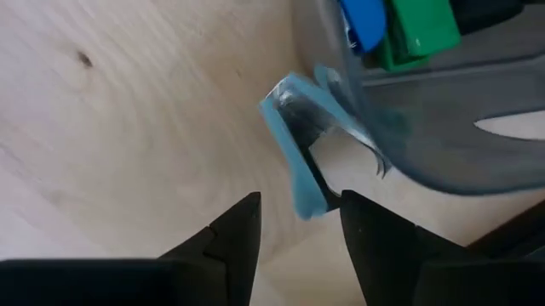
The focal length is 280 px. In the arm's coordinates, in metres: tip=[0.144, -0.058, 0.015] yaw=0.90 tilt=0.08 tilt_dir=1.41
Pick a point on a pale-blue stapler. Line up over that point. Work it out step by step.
Pale-blue stapler: pixel (293, 135)
Going straight down, the gripper lands at: (292, 177)
Gap right in the picture ≈ -0.002 m
Gap up in the picture ≈ 0.023 m
Picture right, in the arm's axes = (cos(yaw), sin(yaw)) = (cos(0.90), sin(0.90)) = (0.622, 0.783)
Picture up, in the arm's axes = (-sin(yaw), cos(yaw)) = (-0.783, 0.622)
Move = gap right × picture right + gap up × picture up = -0.002 × (0.622, 0.783) + 0.023 × (-0.783, 0.622) = (-0.019, 0.013) m
Target = tip + move = (0.144, -0.058) + (-0.019, 0.013) = (0.125, -0.045) m
Distance to move = √((-0.019)² + 0.013²) = 0.023 m
Lined up to begin with (within 0.02 m)? 0.023 ≥ 0.02, so no
